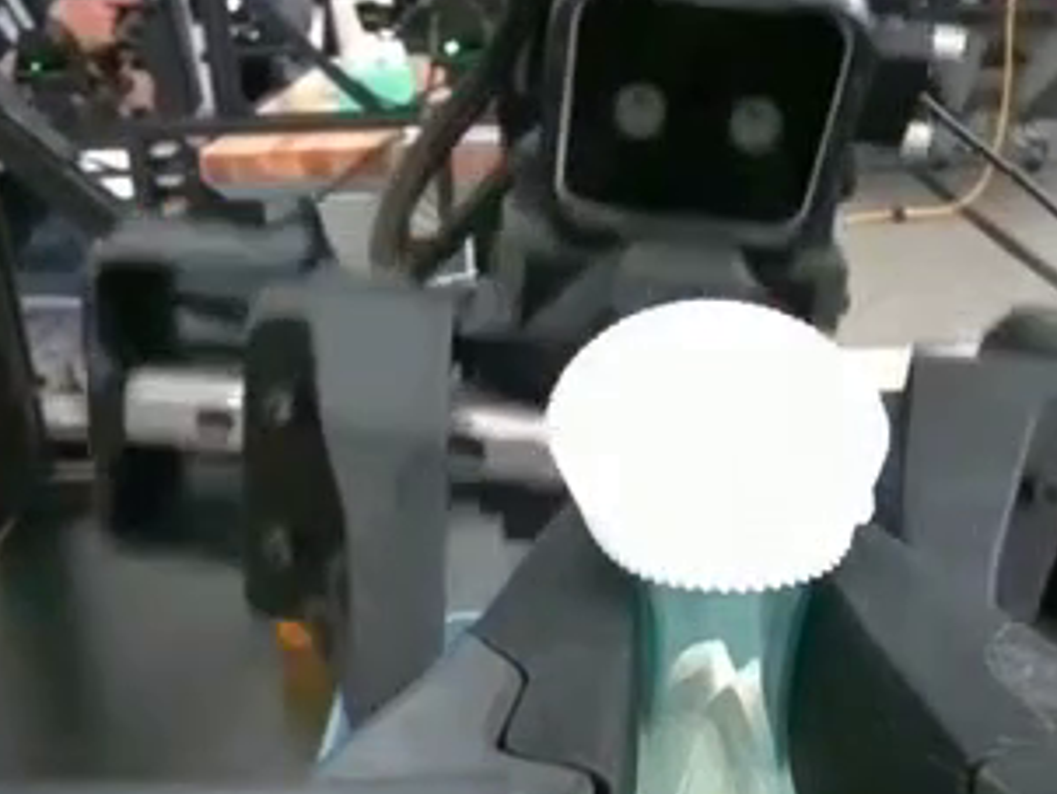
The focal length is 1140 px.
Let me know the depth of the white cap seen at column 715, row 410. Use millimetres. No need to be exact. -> 83 mm.
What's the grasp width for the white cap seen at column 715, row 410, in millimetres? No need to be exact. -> 24 mm.
